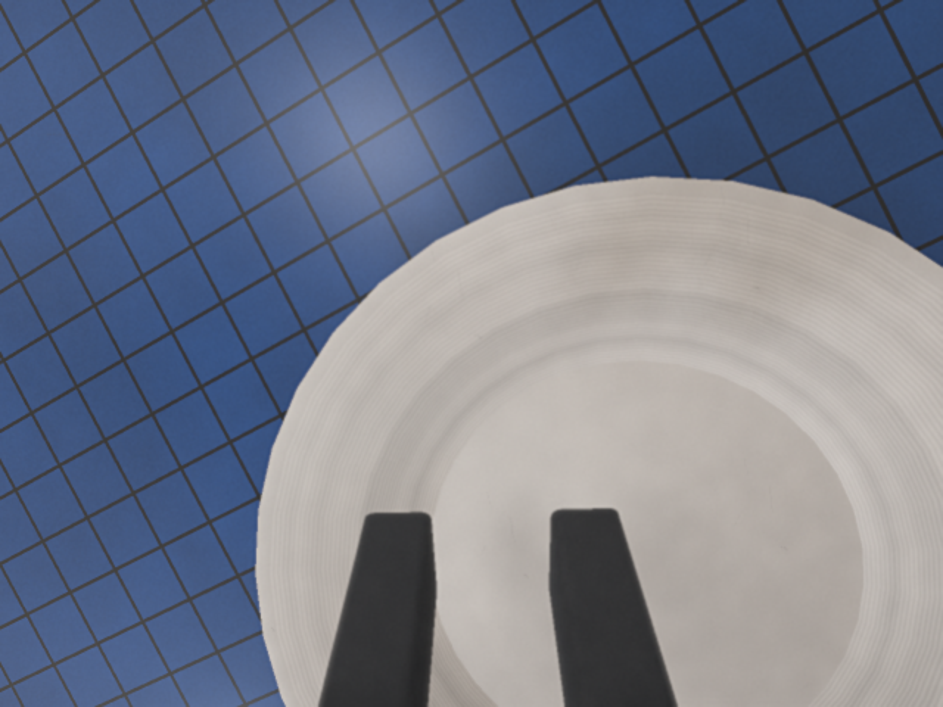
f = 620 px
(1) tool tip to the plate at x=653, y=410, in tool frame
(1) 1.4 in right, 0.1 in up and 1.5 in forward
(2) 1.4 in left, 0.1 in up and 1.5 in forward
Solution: (1) 1.4 in right, 0.1 in up and 1.5 in forward
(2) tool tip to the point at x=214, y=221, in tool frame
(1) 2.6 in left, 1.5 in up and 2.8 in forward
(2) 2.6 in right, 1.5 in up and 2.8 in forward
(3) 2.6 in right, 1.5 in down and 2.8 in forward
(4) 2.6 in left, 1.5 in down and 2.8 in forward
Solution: (1) 2.6 in left, 1.5 in up and 2.8 in forward
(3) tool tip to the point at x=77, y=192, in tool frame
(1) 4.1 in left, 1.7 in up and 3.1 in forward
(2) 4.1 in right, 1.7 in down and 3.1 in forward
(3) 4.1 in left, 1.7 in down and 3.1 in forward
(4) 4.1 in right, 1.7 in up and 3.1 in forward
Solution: (1) 4.1 in left, 1.7 in up and 3.1 in forward
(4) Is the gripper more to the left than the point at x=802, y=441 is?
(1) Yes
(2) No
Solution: (1) Yes
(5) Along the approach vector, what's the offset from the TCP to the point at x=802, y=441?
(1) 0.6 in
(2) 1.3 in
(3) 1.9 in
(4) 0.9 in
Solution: (2) 1.3 in
